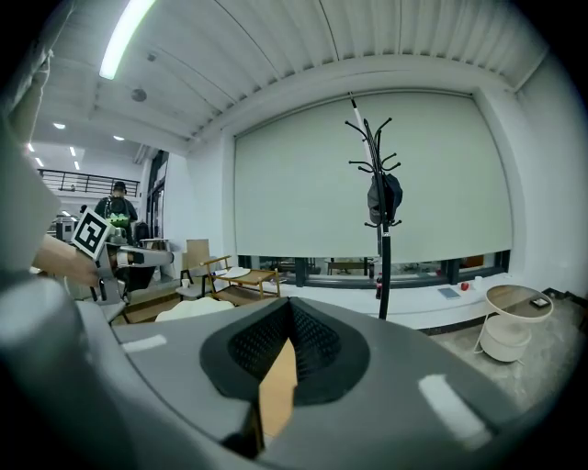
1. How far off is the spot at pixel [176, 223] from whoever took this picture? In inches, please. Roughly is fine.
86 in
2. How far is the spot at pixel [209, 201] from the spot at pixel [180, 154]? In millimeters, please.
1356 mm
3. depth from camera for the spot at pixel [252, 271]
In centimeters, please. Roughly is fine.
128 cm
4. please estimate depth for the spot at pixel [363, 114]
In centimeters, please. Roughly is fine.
115 cm
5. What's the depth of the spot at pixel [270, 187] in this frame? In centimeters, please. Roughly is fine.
160 cm
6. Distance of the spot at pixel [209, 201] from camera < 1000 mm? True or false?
false
